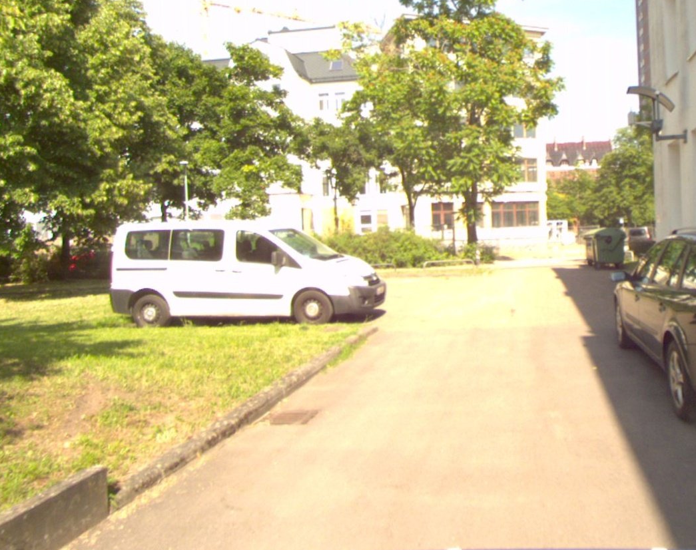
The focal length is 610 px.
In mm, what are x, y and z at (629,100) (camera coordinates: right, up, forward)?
(5843, 3580, 11534)

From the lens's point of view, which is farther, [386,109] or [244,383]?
[386,109]

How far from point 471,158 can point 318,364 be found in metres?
18.3

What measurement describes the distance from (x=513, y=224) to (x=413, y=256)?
3898 cm

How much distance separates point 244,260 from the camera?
1148 centimetres

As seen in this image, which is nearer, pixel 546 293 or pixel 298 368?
pixel 298 368

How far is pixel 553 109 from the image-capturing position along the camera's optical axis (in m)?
26.7

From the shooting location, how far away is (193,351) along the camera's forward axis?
869cm

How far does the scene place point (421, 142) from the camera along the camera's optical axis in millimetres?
25219

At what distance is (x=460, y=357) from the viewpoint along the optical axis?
7971 millimetres

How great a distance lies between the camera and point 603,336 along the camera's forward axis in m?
8.49

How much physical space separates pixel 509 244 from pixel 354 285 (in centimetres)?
4745

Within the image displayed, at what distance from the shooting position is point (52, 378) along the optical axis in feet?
23.0

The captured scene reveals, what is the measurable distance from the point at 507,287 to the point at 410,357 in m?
8.89

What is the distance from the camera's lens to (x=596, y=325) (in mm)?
9524

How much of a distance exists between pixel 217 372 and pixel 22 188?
11.4m

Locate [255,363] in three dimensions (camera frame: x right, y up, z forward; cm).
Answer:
(-103, -106, 773)

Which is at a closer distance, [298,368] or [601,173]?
[298,368]

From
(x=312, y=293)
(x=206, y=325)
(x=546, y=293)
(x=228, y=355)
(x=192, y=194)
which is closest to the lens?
(x=228, y=355)

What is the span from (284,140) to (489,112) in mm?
9095

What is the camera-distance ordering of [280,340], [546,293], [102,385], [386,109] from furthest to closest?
[386,109] > [546,293] > [280,340] > [102,385]

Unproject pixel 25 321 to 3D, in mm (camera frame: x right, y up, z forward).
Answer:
(-6550, -942, 14283)

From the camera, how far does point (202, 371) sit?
7.49m
